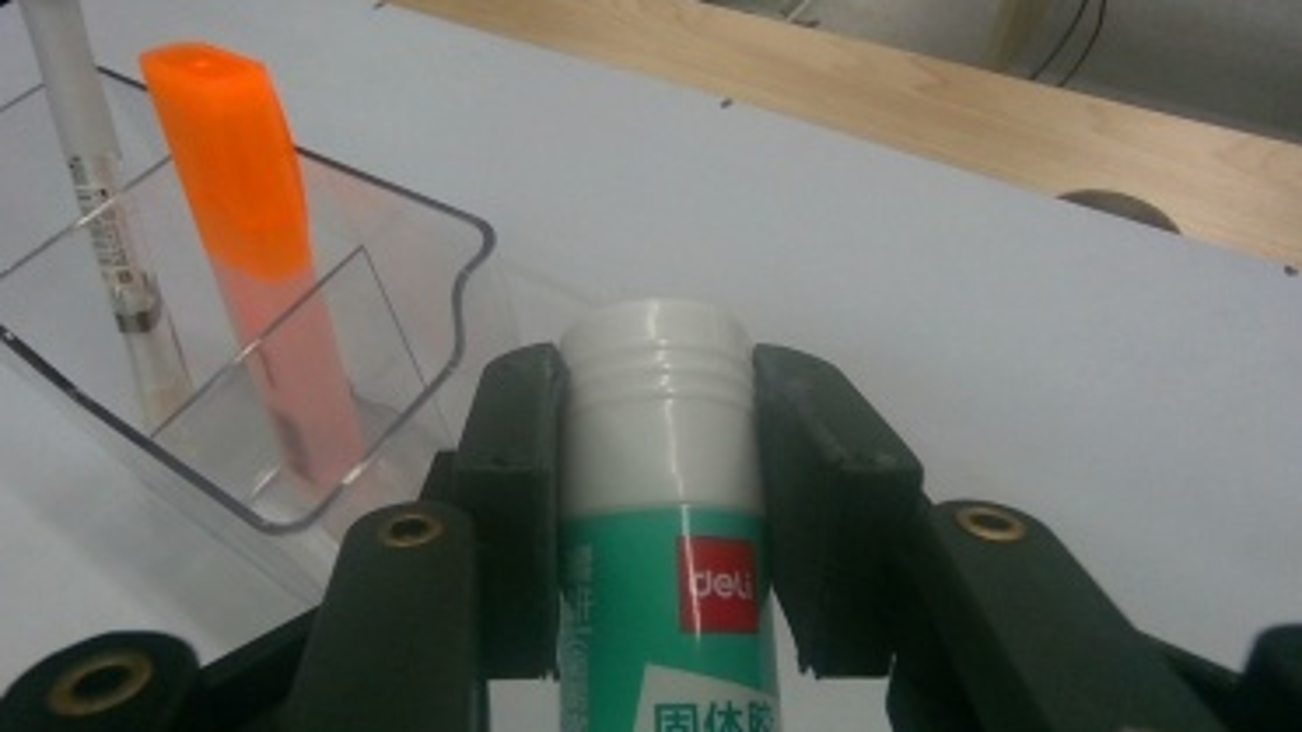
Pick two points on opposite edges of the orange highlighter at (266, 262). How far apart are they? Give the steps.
Real span: about 2.1 cm
Opposite edges: (218, 279), (311, 247)
Span in pixels = sqrt((311 - 218)^2 + (279 - 247)^2) = 98 px
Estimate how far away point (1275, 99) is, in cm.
125.5
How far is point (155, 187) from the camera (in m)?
0.174
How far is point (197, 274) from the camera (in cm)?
18.9
